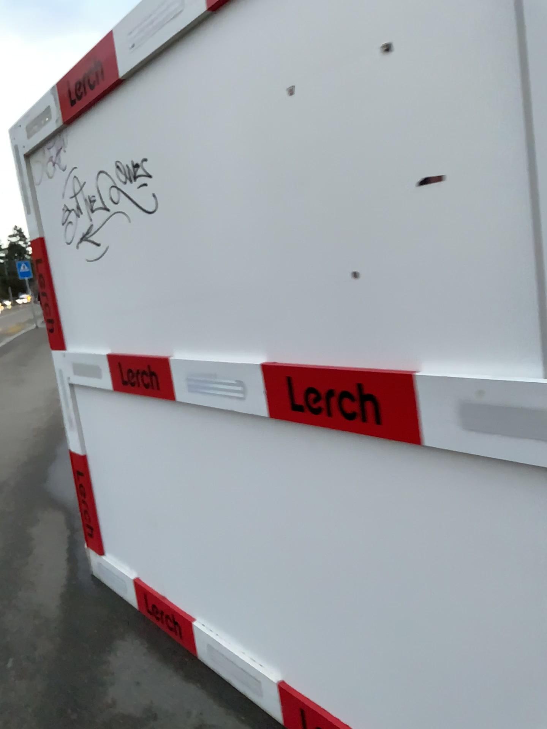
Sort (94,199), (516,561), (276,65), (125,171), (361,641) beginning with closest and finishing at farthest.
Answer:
(516,561)
(276,65)
(361,641)
(125,171)
(94,199)

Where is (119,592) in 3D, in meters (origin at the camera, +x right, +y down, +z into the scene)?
(-0.69, 1.07, 2.76)

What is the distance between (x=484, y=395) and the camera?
1057 mm

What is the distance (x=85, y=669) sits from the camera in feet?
7.39

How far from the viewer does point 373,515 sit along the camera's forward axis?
1384mm

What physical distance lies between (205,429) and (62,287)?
119 cm

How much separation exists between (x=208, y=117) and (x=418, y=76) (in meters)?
0.68

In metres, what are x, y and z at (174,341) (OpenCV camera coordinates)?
(-0.32, -0.05, 1.96)

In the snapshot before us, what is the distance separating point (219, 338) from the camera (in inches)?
68.7

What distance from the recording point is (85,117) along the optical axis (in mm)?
2129

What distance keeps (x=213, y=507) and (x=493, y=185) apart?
53.7 inches

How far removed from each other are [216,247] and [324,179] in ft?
1.52

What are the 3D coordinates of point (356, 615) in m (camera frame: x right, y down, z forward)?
(0.21, 0.64, 1.50)

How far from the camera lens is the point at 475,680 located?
1236 millimetres

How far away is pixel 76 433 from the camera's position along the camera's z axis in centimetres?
283

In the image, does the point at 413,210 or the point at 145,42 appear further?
the point at 145,42

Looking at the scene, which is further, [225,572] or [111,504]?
[111,504]

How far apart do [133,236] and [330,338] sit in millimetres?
959

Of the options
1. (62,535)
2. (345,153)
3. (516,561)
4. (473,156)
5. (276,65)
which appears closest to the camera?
(473,156)

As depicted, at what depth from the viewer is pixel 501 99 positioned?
95 cm

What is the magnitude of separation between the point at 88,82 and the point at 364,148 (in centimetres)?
127

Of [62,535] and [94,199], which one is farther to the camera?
[62,535]

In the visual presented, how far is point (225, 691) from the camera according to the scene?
2047 mm
